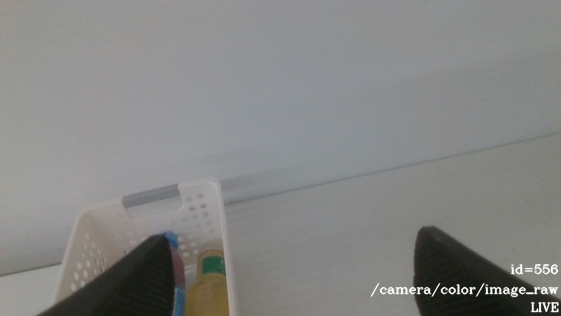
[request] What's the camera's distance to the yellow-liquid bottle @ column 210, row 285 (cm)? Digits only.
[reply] 51.1
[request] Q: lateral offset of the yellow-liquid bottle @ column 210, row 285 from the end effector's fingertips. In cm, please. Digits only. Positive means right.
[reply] -9.4
